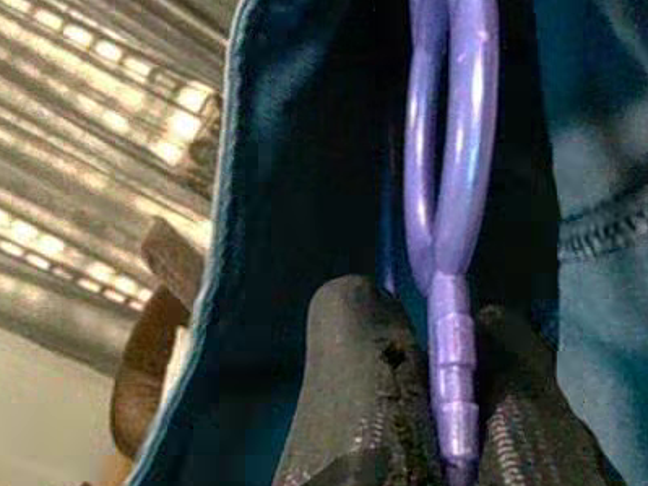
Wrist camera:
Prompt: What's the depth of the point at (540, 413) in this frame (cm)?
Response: I'd estimate 6.5 cm.

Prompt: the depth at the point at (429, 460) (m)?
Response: Roughly 0.060 m.

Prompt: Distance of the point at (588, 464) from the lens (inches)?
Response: It's 2.4 in away.

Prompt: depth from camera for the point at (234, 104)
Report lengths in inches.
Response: Its depth is about 5.3 in.

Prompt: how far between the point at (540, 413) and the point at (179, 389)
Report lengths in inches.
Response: About 3.9 in apart.

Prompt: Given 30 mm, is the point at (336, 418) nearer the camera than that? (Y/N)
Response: N.

